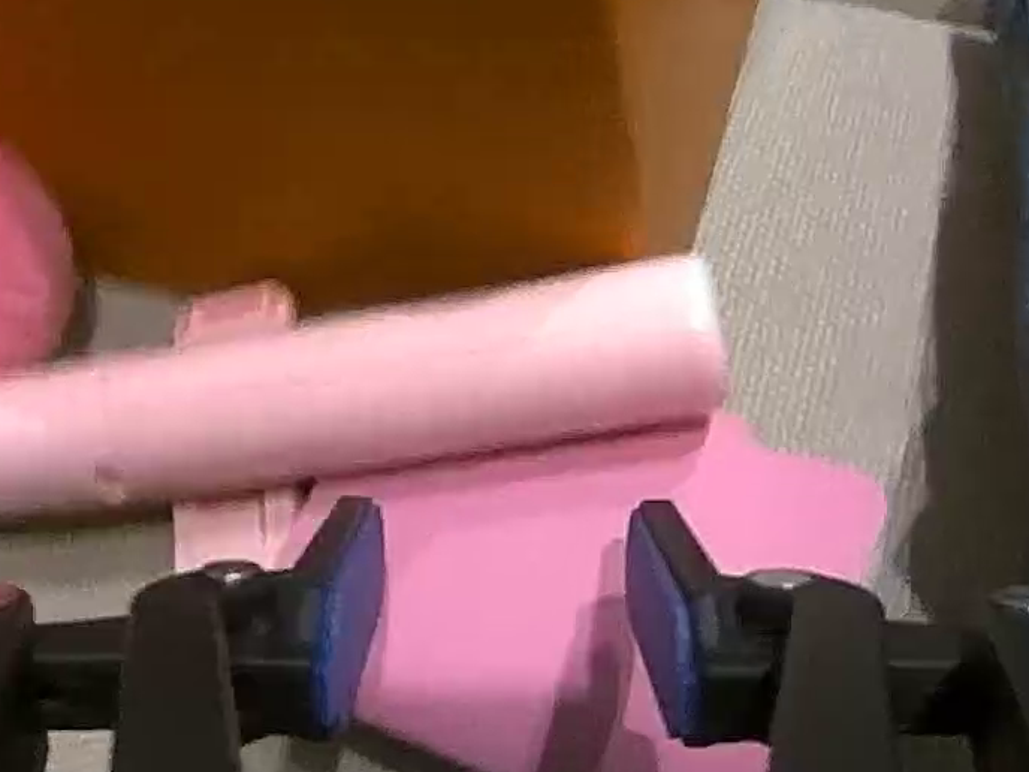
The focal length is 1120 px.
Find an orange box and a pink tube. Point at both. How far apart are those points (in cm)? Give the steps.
Orange box: pixel (374, 77), depth ≈ 17.2 cm
Pink tube: pixel (622, 347), depth ≈ 18.1 cm
Offset across the image ≈ 5.8 cm
Depth offset = 18.1 - 17.2 = 0.9 cm
Distance = √(offset across the image² + depth offset²) = √(5.8² + 0.9²) = 5.9 cm
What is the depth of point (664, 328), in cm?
18.0
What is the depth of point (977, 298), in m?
0.227
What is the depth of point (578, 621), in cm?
17.6
